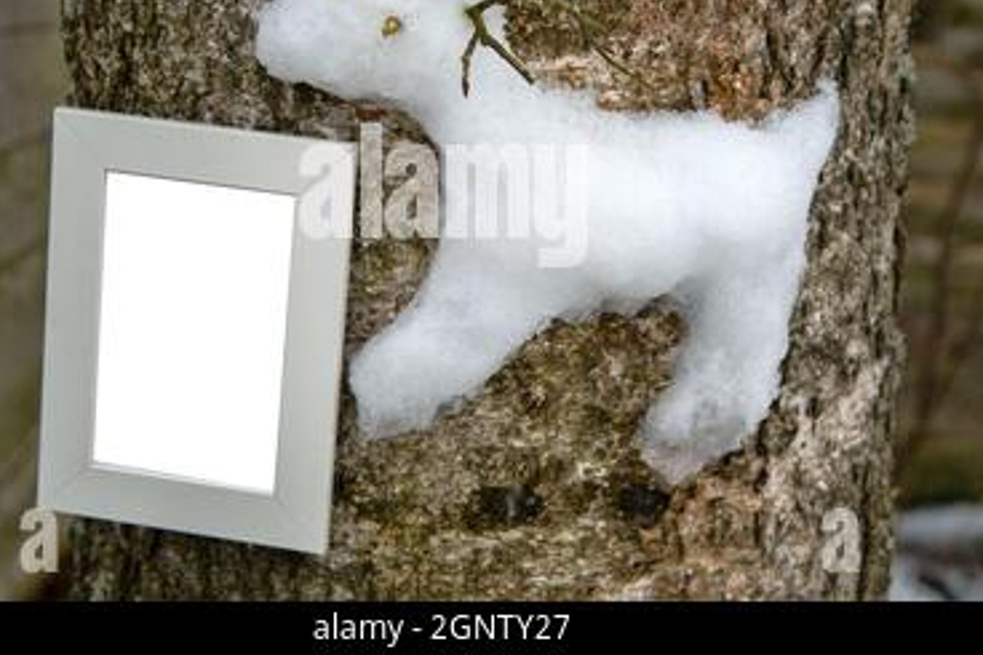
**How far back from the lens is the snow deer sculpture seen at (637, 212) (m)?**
Approximately 0.974 m.

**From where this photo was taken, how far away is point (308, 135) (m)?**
The depth is 0.985 m.

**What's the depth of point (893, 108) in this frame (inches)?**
I'd estimate 42.5 in.

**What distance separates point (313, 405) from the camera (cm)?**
Close to 98.7 cm.

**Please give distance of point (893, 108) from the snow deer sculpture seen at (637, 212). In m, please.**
I'd say 0.188 m.

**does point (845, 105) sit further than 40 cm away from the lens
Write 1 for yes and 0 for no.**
1

